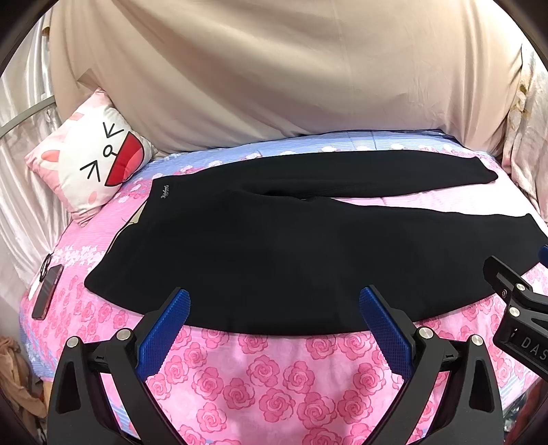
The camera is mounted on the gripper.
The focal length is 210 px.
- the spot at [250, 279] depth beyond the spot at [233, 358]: 6 cm
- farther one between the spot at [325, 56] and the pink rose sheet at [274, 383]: the spot at [325, 56]
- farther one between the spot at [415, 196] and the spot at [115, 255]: the spot at [415, 196]
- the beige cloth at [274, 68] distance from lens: 39 cm
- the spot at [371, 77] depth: 38 cm
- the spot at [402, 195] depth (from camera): 34 cm
